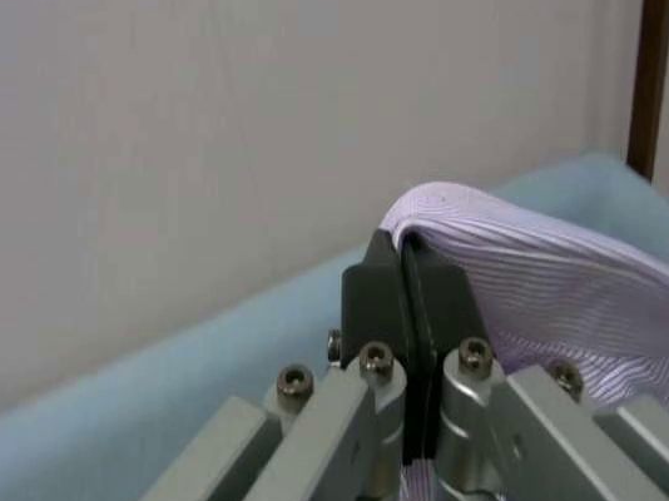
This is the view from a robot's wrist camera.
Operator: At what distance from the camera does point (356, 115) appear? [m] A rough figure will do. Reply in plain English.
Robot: I'd estimate 0.60m.
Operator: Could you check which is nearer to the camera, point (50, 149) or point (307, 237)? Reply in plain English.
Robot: Going with point (50, 149).
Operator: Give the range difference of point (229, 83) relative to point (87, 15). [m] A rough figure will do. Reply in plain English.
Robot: 0.07m more distance.
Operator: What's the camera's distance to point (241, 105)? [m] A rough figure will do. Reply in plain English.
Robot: 0.54m or so.
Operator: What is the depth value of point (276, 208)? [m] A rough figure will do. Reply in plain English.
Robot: Approximately 0.59m.
